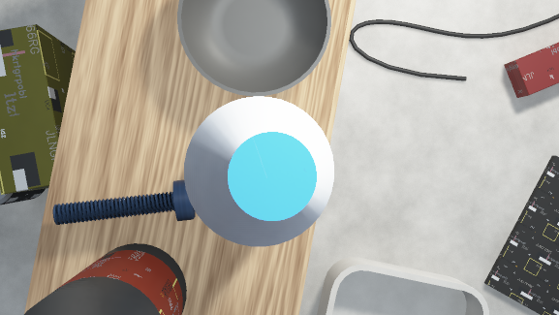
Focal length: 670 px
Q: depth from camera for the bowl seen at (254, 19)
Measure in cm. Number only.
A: 52.3
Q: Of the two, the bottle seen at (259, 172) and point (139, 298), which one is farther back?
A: point (139, 298)
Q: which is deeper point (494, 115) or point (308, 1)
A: point (494, 115)
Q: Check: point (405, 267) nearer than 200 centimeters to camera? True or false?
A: True.
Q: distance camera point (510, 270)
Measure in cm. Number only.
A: 88.4
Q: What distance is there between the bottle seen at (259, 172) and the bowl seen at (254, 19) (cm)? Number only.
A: 31.8
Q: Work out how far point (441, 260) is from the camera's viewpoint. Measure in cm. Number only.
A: 88.9
